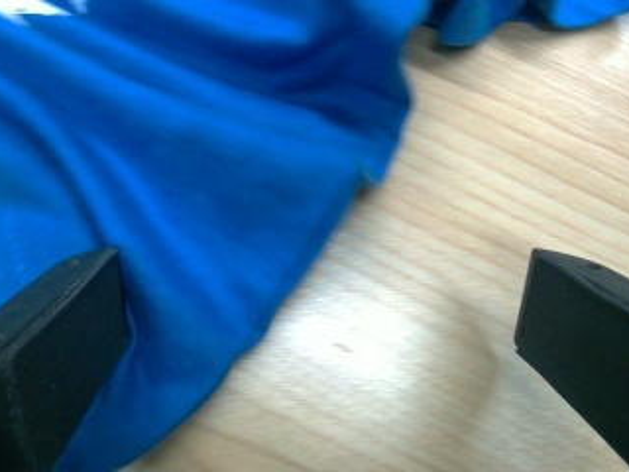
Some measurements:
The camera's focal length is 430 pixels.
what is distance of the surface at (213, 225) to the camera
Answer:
Estimated at 9.8 centimeters.
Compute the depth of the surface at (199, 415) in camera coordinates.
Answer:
The surface at (199, 415) sits about 9.3 centimeters away.
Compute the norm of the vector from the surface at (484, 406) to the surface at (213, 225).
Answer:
The distance is about 7.8 centimeters.
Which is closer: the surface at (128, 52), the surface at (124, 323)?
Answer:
The surface at (124, 323), by the look of it.
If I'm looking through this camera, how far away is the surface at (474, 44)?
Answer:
About 14.6 centimeters from the camera.
